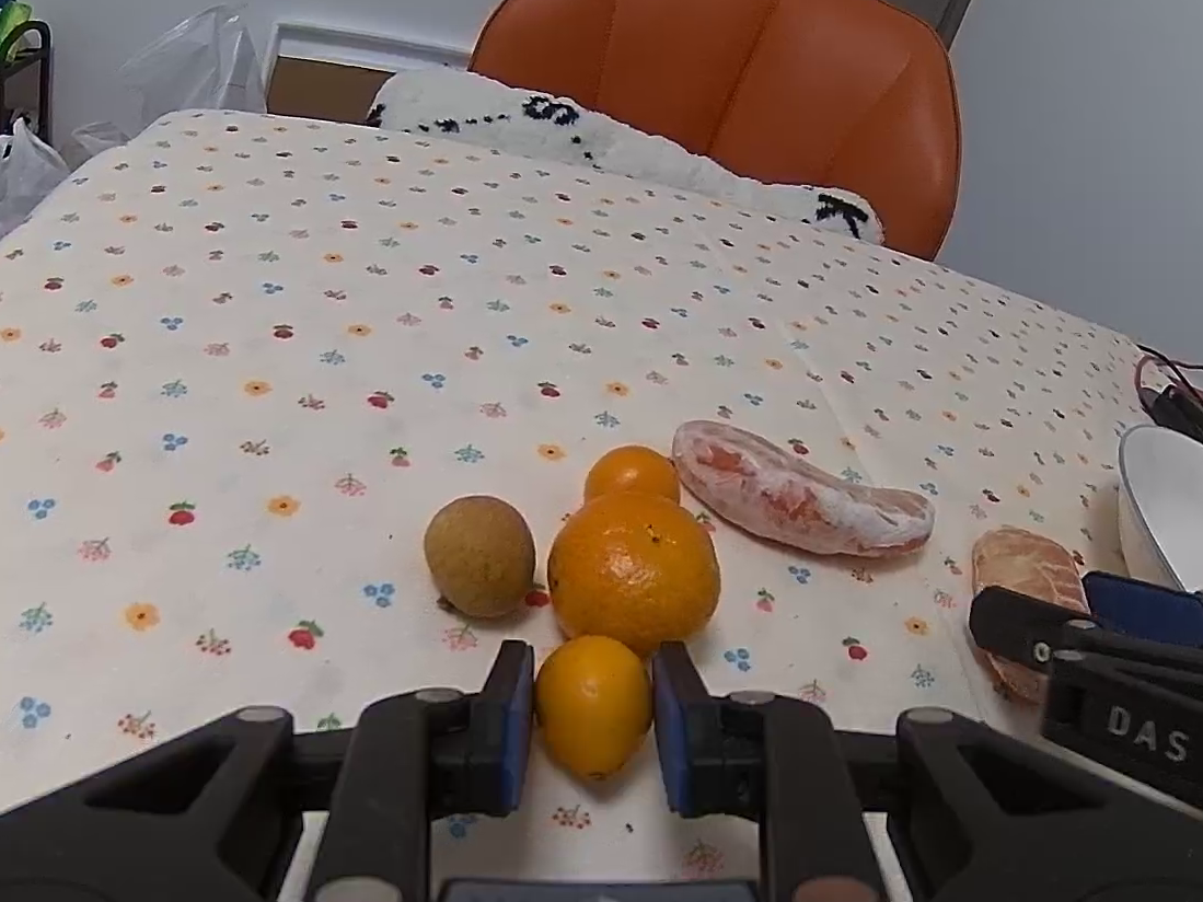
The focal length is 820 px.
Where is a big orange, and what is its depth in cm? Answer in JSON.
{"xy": [634, 574], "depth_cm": 17.3}
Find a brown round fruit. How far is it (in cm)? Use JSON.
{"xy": [475, 544], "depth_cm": 17.7}
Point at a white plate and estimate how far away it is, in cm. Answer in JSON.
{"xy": [1193, 513], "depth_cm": 32.0}
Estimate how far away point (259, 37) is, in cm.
135.6
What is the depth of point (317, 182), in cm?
34.1
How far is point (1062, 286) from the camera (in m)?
1.229
